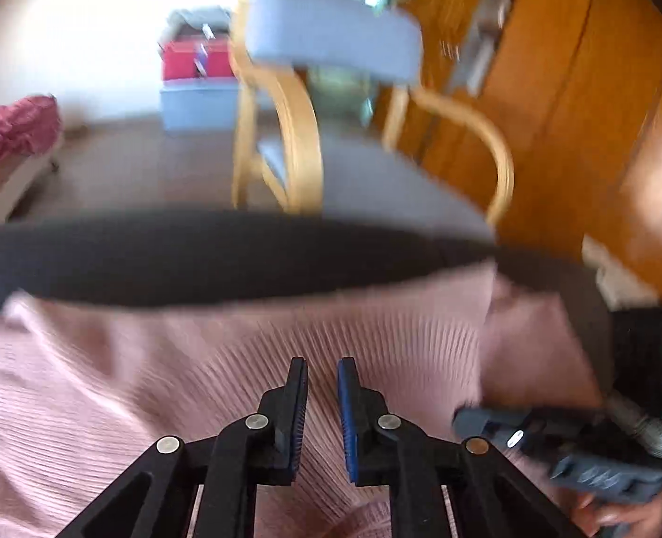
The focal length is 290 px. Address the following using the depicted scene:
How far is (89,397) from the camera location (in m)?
0.100

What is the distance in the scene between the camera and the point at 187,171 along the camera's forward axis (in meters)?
1.272

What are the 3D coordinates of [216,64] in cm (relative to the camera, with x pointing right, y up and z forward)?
(-65.7, 122.5, 131.8)

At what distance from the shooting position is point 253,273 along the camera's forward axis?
0.706 ft

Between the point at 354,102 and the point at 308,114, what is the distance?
2927mm

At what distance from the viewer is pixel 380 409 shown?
8.4 centimetres

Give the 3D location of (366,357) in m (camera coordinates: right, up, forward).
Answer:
(0.018, -0.044, 0.141)

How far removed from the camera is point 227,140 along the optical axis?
159.1cm

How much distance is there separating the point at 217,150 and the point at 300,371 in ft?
5.487

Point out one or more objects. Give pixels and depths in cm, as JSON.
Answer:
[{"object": "dark round table", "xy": [187, 261], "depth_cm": 20.6}]

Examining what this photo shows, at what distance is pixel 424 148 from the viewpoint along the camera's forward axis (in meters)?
1.829

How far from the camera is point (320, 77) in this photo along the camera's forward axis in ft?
8.190

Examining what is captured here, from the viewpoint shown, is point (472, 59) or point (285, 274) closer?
point (285, 274)

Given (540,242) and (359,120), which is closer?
(540,242)

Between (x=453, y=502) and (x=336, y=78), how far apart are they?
3.250m

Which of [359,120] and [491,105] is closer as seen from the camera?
[491,105]

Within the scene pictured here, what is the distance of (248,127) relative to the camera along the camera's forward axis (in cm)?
57.5

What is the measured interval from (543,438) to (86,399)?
0.248 m
